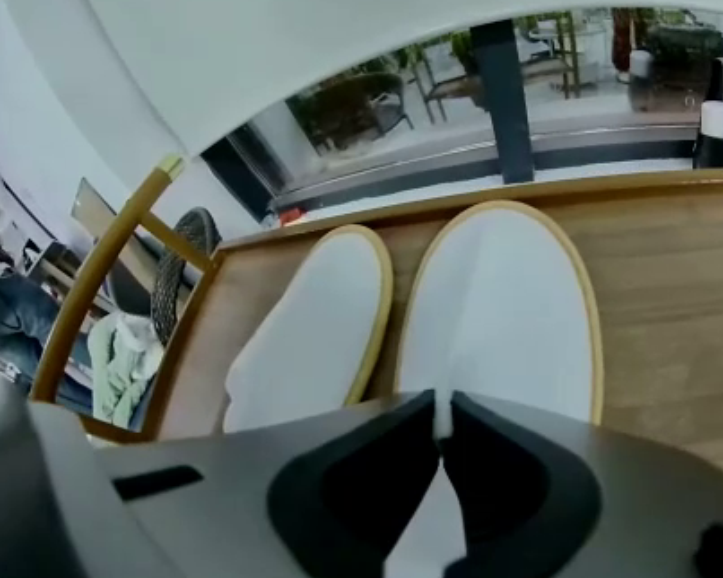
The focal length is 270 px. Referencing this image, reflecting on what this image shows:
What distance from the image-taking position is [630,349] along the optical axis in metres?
0.091

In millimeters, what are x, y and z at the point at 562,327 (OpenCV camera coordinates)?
(98, 22, 110)

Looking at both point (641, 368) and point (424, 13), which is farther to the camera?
point (424, 13)

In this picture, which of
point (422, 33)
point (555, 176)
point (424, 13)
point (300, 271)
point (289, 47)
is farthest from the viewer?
point (555, 176)

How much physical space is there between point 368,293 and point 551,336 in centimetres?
11.8

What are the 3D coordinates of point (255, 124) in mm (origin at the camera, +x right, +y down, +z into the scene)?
(-448, -622, 978)

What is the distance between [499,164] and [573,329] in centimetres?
61.8

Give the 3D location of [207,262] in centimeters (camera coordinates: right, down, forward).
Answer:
(-20.9, -3.1, 36.4)

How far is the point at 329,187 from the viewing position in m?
0.911

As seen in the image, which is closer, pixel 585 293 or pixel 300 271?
pixel 585 293

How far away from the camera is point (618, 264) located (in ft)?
0.357

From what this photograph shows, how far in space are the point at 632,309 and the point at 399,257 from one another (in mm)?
159

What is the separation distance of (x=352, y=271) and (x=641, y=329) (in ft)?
0.614

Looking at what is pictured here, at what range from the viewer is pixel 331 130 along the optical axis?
1.063 m

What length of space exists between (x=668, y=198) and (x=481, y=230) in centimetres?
13.6

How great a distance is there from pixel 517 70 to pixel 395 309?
19.87 inches

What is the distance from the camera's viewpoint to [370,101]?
0.879 metres

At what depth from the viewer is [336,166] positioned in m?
1.015

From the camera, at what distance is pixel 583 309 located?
106 millimetres

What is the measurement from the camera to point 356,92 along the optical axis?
0.875 meters

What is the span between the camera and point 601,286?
0.111 metres

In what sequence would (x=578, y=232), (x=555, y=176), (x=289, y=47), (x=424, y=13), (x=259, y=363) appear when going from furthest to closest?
(x=555, y=176) → (x=289, y=47) → (x=424, y=13) → (x=259, y=363) → (x=578, y=232)

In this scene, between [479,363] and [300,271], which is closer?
[479,363]
